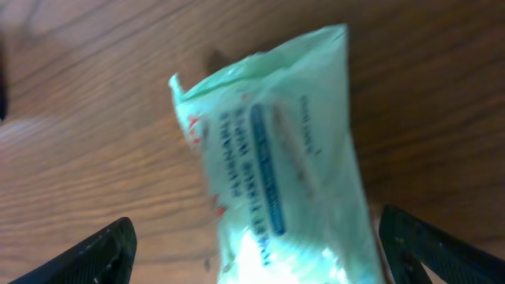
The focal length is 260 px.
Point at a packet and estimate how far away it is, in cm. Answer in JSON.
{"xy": [263, 113], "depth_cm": 9.0}
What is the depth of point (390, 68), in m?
0.104
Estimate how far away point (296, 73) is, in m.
0.093
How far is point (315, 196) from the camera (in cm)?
9.2
